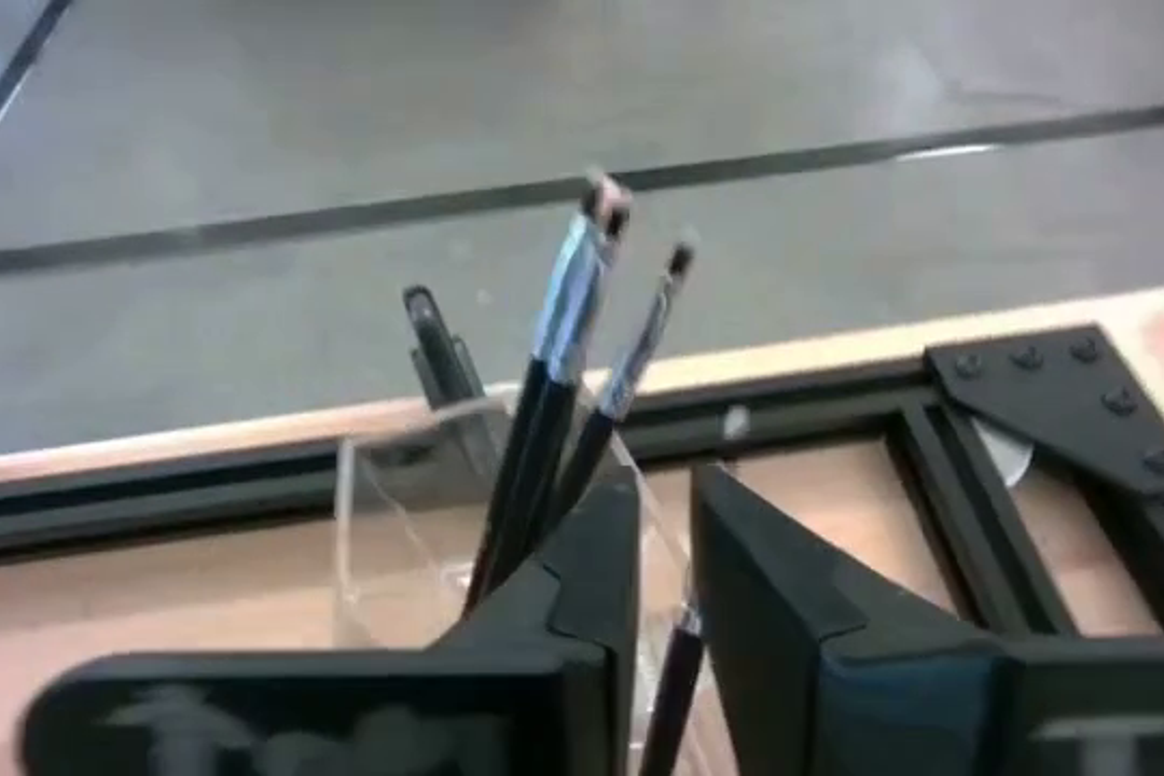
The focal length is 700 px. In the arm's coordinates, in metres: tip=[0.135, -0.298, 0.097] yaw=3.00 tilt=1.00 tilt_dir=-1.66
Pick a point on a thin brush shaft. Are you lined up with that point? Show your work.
Thin brush shaft: at (686, 645)
Going straight down, the gripper lands at: (676, 674)
Error right in the picture ≈ 0.001 m
Error up in the picture ≈ -0.015 m, ignoring height (the point only appears above the landing spot because of the viewpoint)
Picture right, in the arm's axes = (cos(yaw), sin(yaw)) = (cos(3.00), sin(3.00)) = (-0.990, 0.141)
Picture up, in the arm's axes = (-sin(yaw), cos(yaw)) = (-0.141, -0.990)
Move = error right × picture right + error up × picture up = 0.001 × (-0.990, 0.141) + (-0.015) × (-0.141, -0.990) = (0.001, 0.015) m
Goal = tip + move = (0.135, -0.298) + (0.001, 0.015) = (0.136, -0.283) m
Distance to move = √(0.001² + 0.015²) = 0.015 m
Lined up (within 0.02 m)? 0.015 < 0.02, so yes
